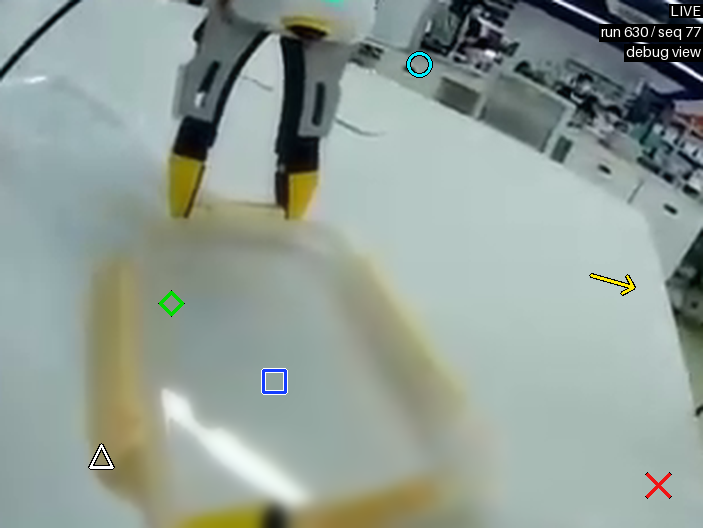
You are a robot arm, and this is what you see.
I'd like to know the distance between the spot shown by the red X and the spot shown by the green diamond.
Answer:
Approximately 283 mm.
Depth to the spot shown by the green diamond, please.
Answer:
It's roughly 232 mm from the lens.
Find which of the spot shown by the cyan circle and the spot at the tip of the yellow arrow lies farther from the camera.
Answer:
Farther: the spot shown by the cyan circle
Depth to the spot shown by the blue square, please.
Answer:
Close to 210 mm.
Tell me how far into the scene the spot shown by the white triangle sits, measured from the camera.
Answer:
I'd say 149 mm.
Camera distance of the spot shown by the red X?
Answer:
211 mm.
